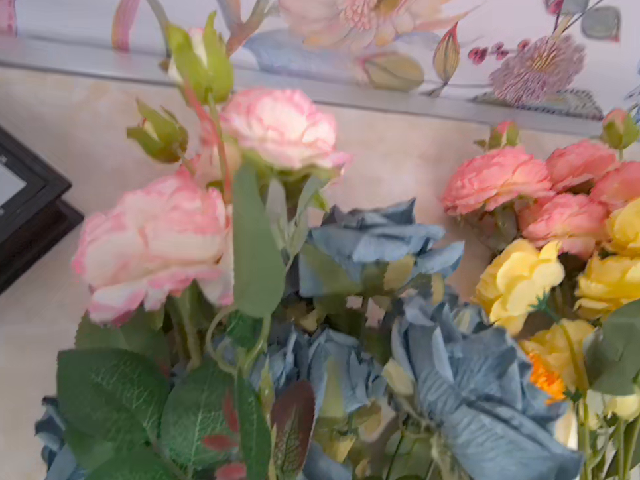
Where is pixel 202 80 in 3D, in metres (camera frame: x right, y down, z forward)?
(-0.047, -0.060, 0.191)

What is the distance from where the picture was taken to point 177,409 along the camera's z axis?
0.169 metres

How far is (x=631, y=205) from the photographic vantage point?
262 millimetres

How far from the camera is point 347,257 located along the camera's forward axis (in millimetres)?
210

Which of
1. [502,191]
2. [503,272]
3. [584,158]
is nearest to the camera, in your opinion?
[503,272]

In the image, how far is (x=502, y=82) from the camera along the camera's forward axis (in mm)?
441

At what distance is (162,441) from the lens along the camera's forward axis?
0.168 meters

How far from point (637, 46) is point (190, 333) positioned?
46.2 centimetres

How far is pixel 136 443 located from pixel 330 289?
0.107 m

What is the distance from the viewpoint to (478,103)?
454mm

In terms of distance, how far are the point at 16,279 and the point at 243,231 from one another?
184 mm

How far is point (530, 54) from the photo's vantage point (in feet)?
1.355

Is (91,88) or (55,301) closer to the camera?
(55,301)

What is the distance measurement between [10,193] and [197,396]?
0.154 meters

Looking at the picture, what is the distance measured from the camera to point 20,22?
33.7 cm

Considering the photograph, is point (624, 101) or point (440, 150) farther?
point (624, 101)

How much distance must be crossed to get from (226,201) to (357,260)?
6.3cm

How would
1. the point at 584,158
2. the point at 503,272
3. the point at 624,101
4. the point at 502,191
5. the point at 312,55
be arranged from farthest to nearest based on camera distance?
the point at 624,101 → the point at 312,55 → the point at 584,158 → the point at 502,191 → the point at 503,272

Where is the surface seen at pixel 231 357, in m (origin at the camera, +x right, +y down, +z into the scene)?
(-0.035, 0.045, 0.177)

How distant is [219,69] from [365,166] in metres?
0.187

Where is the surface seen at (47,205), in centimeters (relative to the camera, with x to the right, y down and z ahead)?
(-14.2, -1.5, 24.3)

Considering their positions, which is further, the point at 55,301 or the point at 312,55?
the point at 312,55

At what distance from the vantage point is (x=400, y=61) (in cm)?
40.4
